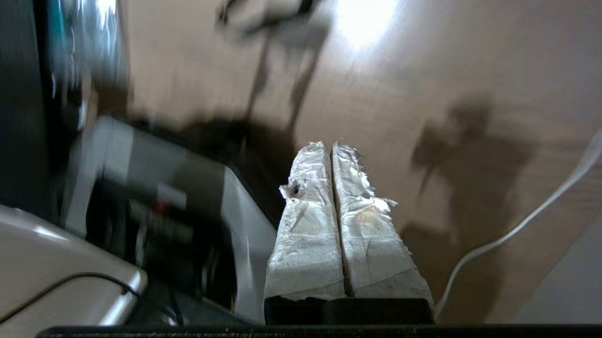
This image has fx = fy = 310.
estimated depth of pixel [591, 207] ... 20.8 inches
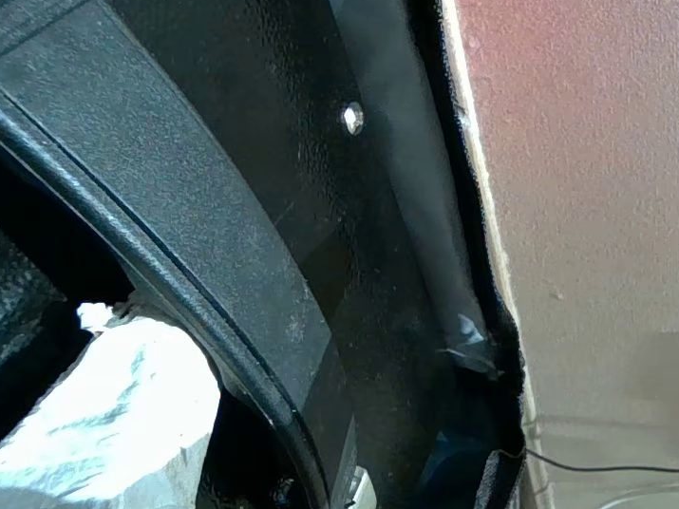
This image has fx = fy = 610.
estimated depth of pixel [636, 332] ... 20.6 inches
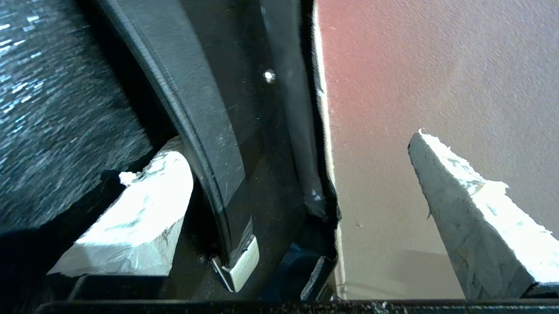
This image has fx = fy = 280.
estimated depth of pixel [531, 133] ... 12.1 inches
